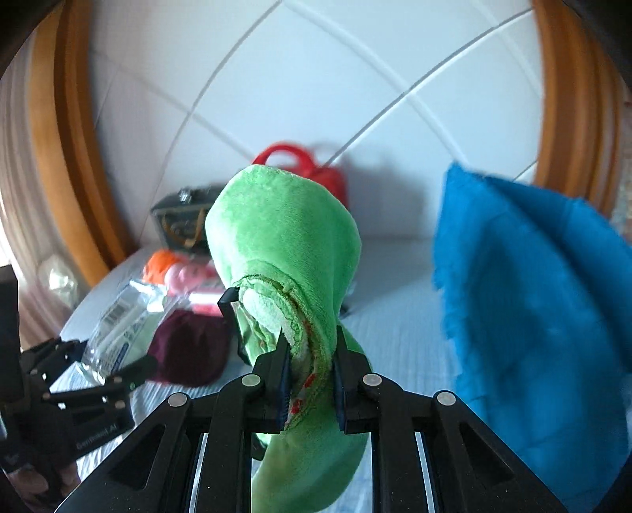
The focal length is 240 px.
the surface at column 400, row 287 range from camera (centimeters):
52.5
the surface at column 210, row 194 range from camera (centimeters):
58.8
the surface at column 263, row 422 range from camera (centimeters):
6.3
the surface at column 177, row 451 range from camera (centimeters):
4.4
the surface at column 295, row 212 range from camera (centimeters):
11.4
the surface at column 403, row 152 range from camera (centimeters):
55.8
